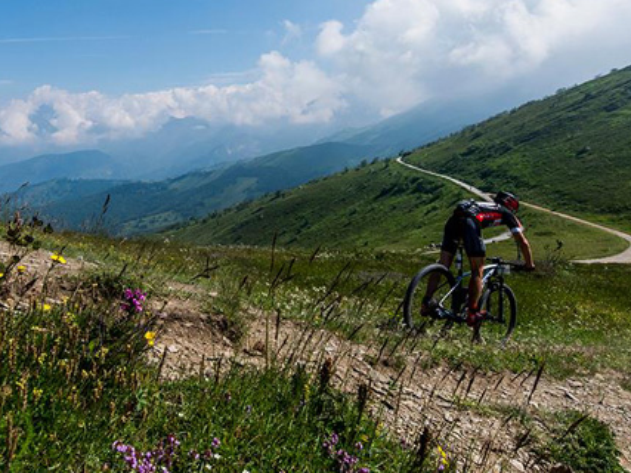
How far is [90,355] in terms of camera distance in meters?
3.65

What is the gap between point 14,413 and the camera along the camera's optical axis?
272 centimetres

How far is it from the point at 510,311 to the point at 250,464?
419 inches

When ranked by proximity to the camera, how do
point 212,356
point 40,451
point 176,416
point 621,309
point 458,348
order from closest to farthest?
point 40,451
point 176,416
point 212,356
point 458,348
point 621,309

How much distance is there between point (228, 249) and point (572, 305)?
1926 centimetres

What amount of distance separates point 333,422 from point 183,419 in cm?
144

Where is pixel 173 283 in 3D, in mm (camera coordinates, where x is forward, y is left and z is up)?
(9348, 2670, -870)

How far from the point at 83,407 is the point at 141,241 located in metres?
12.0

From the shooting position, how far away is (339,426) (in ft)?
15.1

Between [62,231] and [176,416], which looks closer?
[176,416]

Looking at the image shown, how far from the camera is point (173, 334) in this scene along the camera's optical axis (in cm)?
683

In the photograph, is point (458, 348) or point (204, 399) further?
point (458, 348)

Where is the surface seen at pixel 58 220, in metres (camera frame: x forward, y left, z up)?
(11.32, 5.98, 0.36)

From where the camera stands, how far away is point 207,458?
11.1 feet

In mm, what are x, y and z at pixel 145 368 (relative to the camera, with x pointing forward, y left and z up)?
(4310, 1480, -1145)

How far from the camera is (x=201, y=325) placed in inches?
293

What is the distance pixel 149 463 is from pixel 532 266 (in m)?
10.0

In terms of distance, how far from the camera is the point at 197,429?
366 cm

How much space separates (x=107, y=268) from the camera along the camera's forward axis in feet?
28.0

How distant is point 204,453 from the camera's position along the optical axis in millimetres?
3473

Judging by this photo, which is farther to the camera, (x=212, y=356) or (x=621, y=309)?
(x=621, y=309)

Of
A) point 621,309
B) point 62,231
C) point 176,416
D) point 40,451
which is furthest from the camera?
point 621,309

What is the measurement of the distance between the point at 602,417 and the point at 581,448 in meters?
2.58
